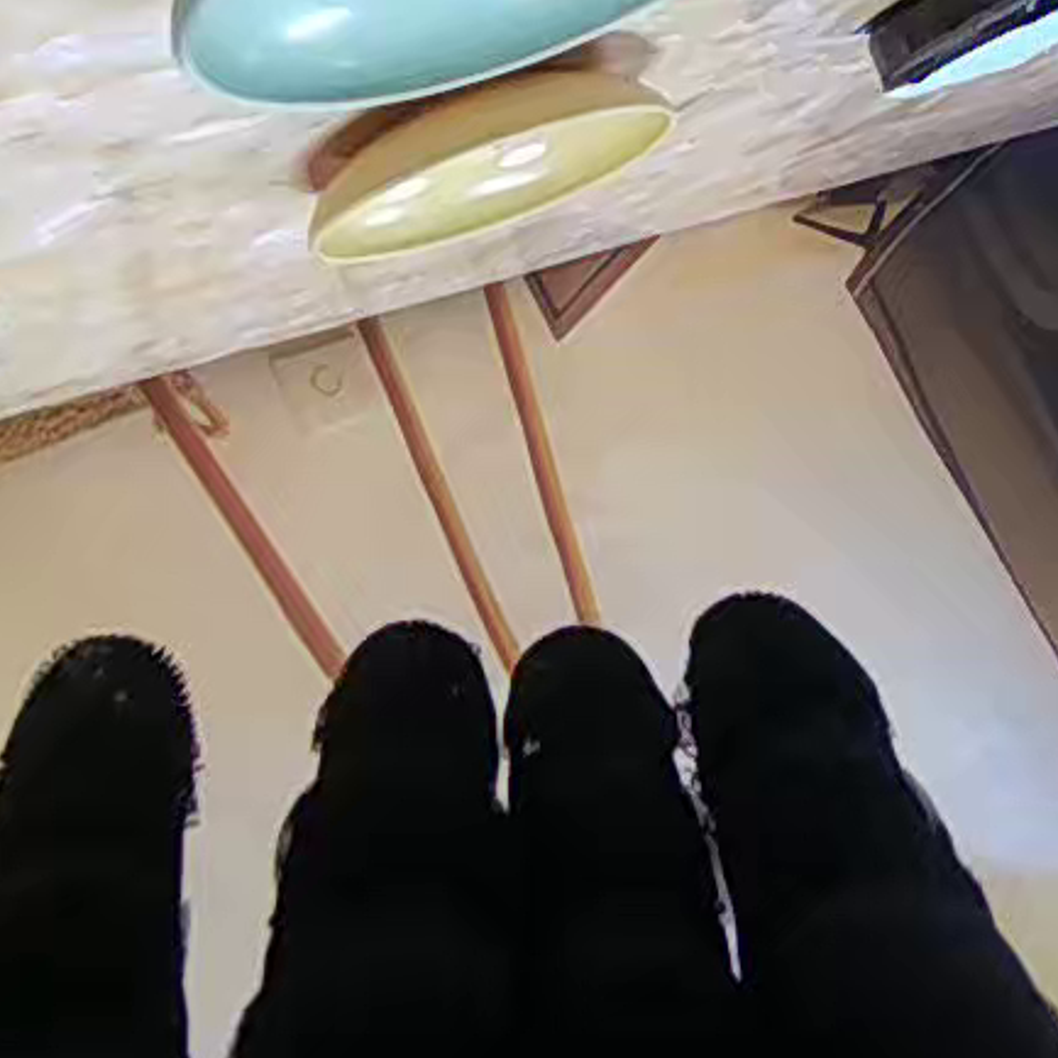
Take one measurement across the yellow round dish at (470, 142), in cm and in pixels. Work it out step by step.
Actual span ≈ 8.8 cm
Edges: (316, 213), (661, 98)
Span in the image = √((661 − 316)² + (213 − 98)²) = 364 px
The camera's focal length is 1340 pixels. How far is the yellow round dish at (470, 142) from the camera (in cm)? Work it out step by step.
Depth = focal length × actual span ÷ span in the image = 1340 × 8.8 ÷ 364 = 32.4 cm
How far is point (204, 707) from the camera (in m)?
0.53
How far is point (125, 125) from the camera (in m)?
0.26
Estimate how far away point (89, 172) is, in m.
0.28
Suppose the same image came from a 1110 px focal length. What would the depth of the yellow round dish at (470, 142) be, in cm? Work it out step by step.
Depth = focal length × actual span ÷ span in the image = 1110 × 8.8 ÷ 364 = 26.8 cm
